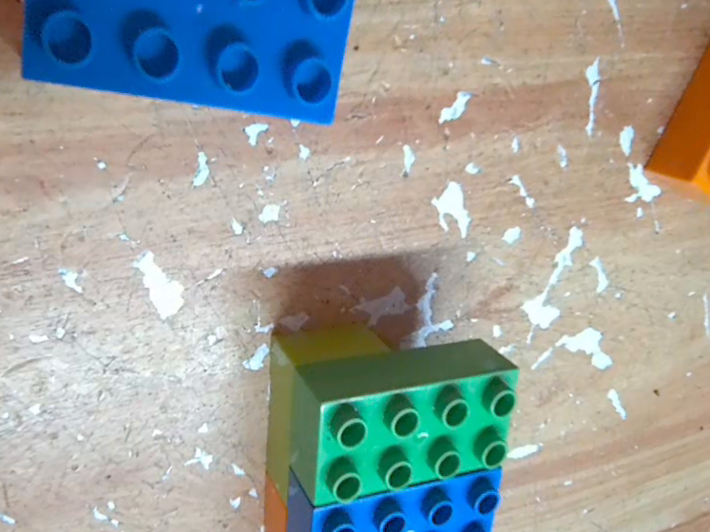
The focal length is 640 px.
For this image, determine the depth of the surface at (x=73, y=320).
6.6 in

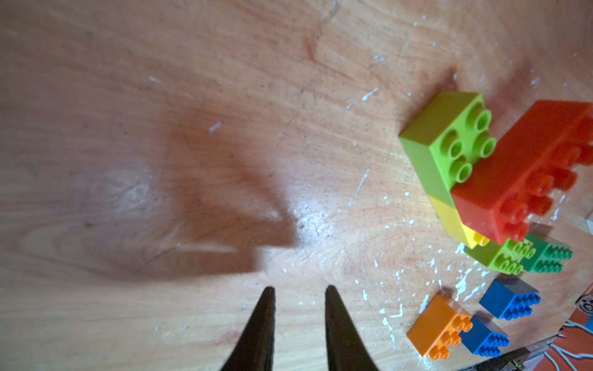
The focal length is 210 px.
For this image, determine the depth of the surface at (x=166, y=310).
3.8 in

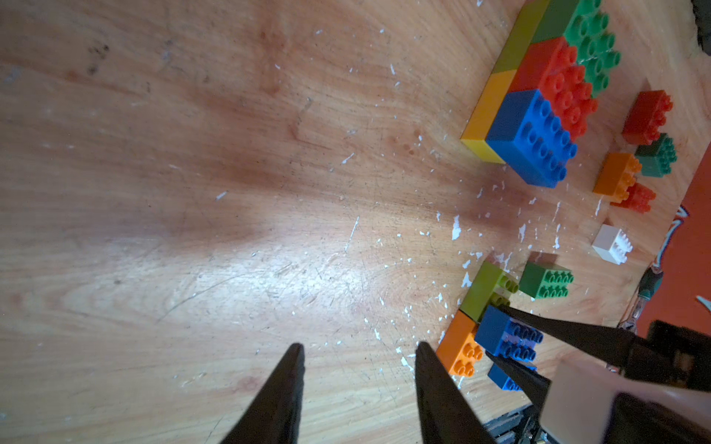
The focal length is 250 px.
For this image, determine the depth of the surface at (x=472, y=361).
9.0 in

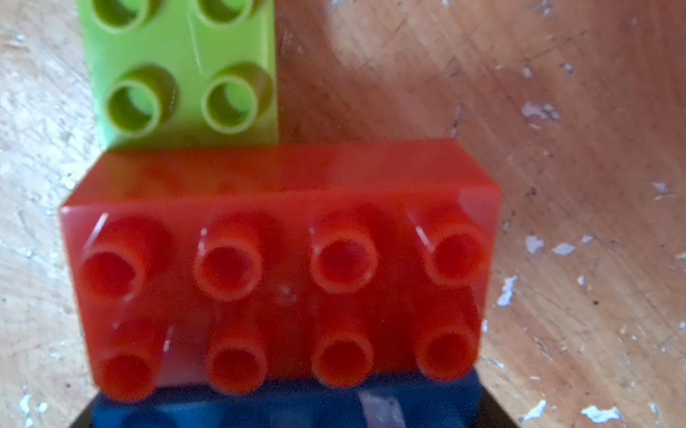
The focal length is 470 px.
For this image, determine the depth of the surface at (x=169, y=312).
2.8 in

